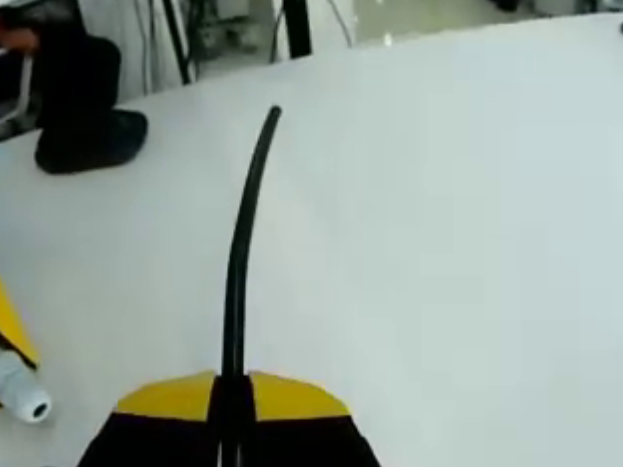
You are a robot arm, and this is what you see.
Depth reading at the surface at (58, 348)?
Approximately 186 mm.

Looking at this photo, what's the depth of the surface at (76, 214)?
The surface at (76, 214) sits about 257 mm away.

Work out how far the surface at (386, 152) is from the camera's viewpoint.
Maybe 299 mm.

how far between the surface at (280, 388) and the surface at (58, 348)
roughly 150 mm

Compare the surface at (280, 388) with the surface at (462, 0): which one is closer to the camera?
The surface at (280, 388) is closer.

